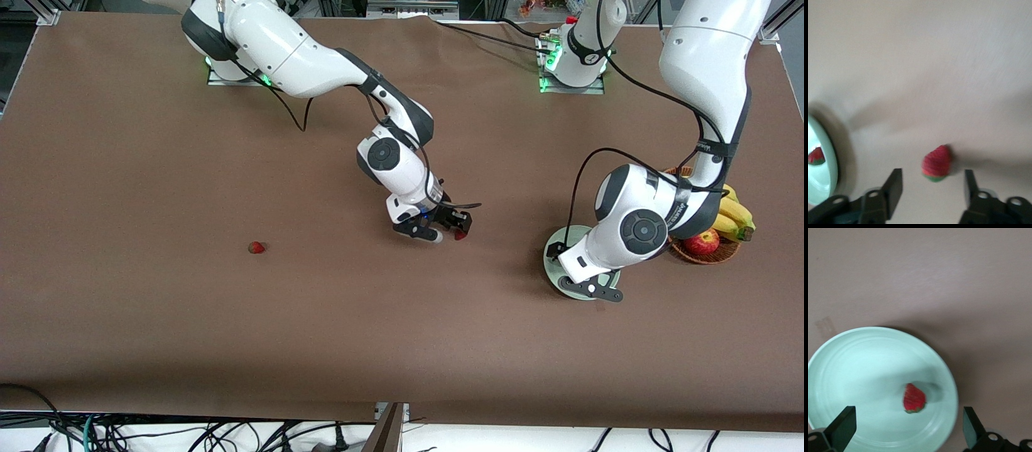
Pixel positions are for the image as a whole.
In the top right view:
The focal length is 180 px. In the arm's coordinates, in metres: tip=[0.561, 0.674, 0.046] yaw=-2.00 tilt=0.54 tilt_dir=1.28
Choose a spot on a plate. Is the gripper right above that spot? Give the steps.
Plate: at (809, 182)
Going straight down, the gripper lands at: (940, 172)
Offset right in the image ≈ -0.342 m
Offset up in the image ≈ -0.125 m
Image right, in the arm's axes = (cos(yaw), sin(yaw)) = (cos(-2.00), sin(-2.00)) = (-0.416, -0.909)
Image up, in the arm's axes = (-sin(yaw), cos(yaw)) = (0.909, -0.416)
Move = offset right × image right + offset up × image up = -0.342 × (-0.416, -0.909) + (-0.125) × (0.909, -0.416) = (0.029, 0.363) m
Target = tip + move = (0.561, 0.674) + (0.029, 0.363) = (0.590, 1.037) m
Length of the move = √(0.029² + 0.363²) = 0.364 m
Lined up (within 0.02 m)? 0.364 ≥ 0.02, so no
